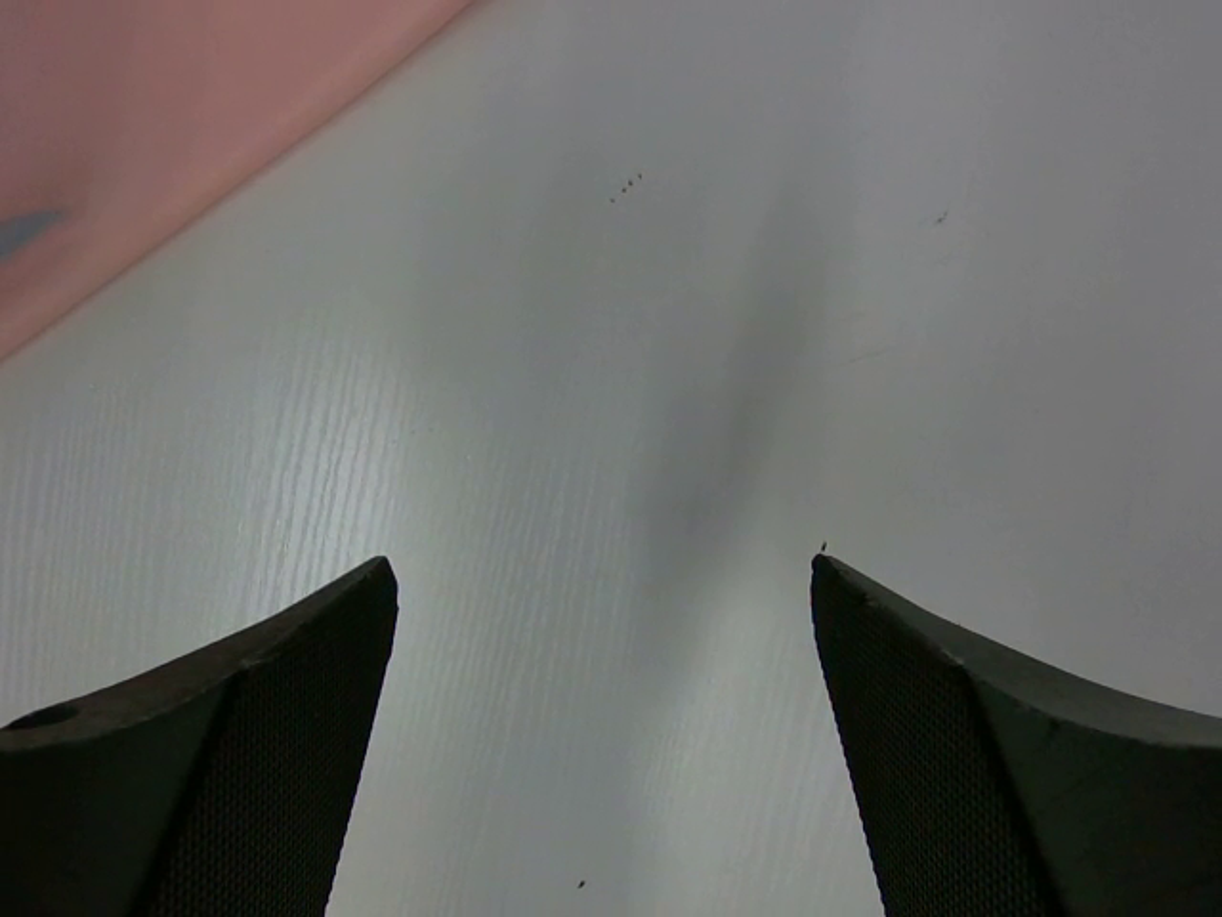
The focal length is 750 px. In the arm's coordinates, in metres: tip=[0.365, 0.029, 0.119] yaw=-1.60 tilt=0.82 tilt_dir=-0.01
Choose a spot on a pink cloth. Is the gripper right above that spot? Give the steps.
Pink cloth: at (142, 106)
Where the gripper would land: (608, 507)
Error right in the picture ~ -0.158 m
Error up in the picture ~ 0.138 m
Picture right, in the arm's axes = (cos(yaw), sin(yaw)) = (cos(-1.60), sin(-1.60)) = (-0.029, -1.000)
Picture up, in the arm's axes = (-sin(yaw), cos(yaw)) = (1.000, -0.029)
Move = error right * picture right + error up * picture up = -0.158 * (-0.029, -1.000) + 0.138 * (1.000, -0.029) = (0.143, 0.154) m
New position = tip + move = (0.365, 0.029) + (0.143, 0.154) = (0.508, 0.183) m
Distance to move = sqrt(0.143**2 + 0.154**2) = 0.210 m
Lined up (within 0.02 m)? 0.210 >= 0.02, so no
